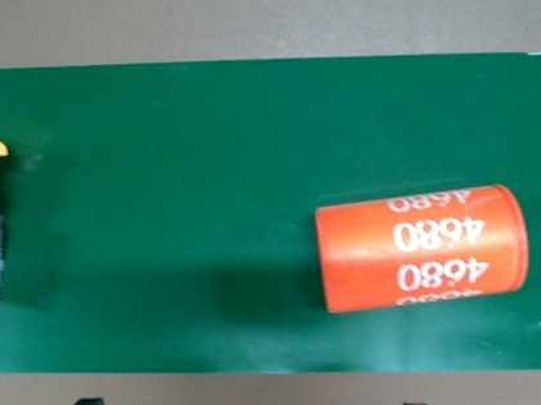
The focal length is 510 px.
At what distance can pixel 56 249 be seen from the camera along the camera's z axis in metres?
0.25

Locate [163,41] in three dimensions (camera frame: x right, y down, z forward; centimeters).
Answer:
(-6.3, -9.6, 30.9)

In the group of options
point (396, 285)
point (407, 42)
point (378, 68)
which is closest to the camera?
point (396, 285)

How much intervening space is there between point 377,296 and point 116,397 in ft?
0.67

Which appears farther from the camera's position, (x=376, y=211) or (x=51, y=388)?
(x=51, y=388)

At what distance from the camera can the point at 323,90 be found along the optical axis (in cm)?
23.3

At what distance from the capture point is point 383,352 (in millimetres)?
235

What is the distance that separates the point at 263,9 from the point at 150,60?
0.07m

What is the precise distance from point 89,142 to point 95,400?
133 millimetres

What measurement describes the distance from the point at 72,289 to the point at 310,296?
0.12 m

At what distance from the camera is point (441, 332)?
0.23 metres

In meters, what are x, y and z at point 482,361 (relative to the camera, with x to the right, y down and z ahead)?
(0.101, 0.076, 0.232)

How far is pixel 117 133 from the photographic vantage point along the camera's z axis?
0.24 metres

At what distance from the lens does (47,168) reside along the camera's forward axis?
0.803 ft

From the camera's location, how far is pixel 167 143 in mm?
240

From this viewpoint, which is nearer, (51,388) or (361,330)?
(361,330)

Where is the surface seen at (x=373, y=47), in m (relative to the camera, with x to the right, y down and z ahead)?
(0.061, -0.091, 0.298)

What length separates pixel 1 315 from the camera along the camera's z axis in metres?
0.25

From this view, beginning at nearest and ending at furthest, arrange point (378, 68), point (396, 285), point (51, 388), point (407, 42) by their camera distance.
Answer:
point (396, 285), point (378, 68), point (407, 42), point (51, 388)

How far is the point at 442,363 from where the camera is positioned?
0.766 feet

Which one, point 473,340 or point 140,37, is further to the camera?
point 140,37

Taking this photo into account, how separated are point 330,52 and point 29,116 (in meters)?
0.17

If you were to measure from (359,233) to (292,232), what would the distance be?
37 millimetres
